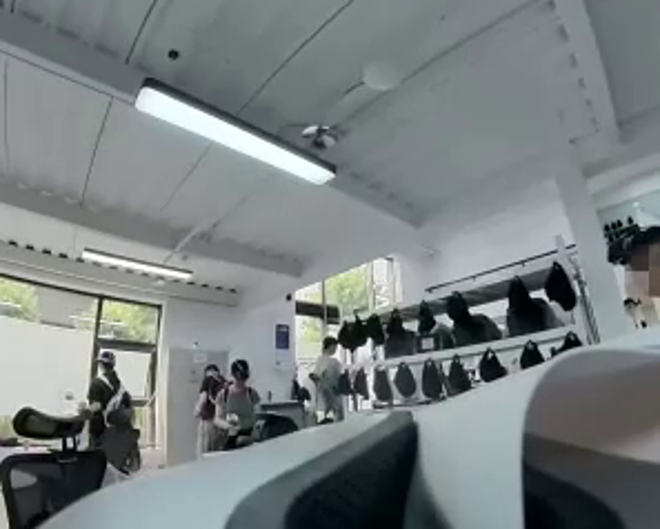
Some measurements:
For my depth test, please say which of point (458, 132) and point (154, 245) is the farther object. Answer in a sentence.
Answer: Of point (458, 132) and point (154, 245), the one sitting further away is point (154, 245).
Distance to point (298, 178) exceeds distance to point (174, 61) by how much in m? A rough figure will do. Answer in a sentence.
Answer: The difference in camera distance, point (298, 178) minus point (174, 61), is 1.1 meters.
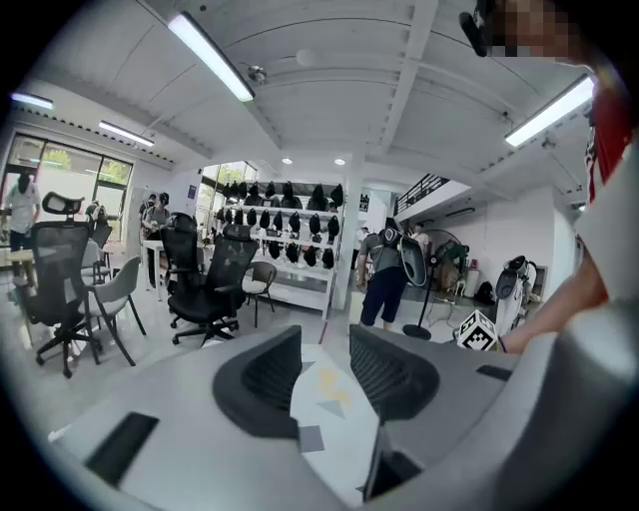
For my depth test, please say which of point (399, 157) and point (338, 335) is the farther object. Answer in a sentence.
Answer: Of point (399, 157) and point (338, 335), the one sitting further away is point (399, 157).
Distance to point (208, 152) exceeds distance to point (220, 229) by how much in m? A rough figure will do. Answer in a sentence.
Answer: The difference in camera distance, point (208, 152) minus point (220, 229), is 0.4 meters.
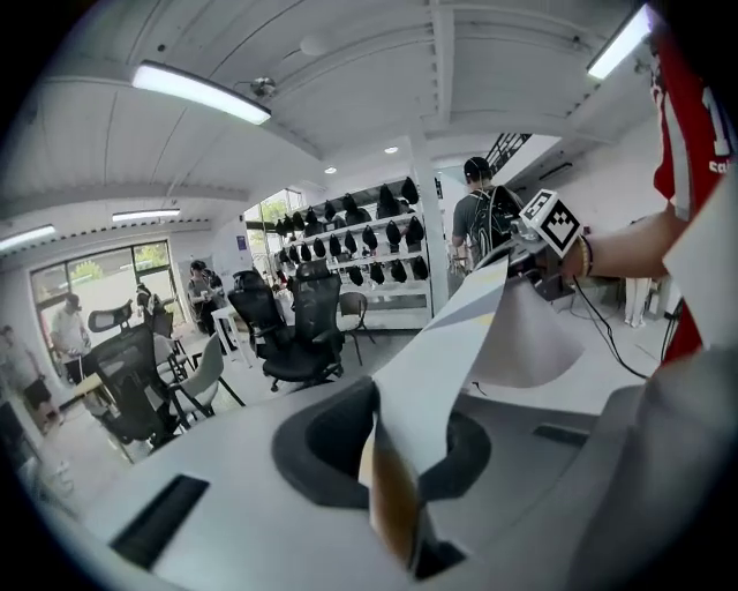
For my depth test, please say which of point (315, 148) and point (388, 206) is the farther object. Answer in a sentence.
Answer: Of point (315, 148) and point (388, 206), the one sitting further away is point (315, 148).
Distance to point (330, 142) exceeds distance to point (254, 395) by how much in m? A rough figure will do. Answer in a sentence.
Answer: The difference in camera distance, point (330, 142) minus point (254, 395), is 0.7 meters.
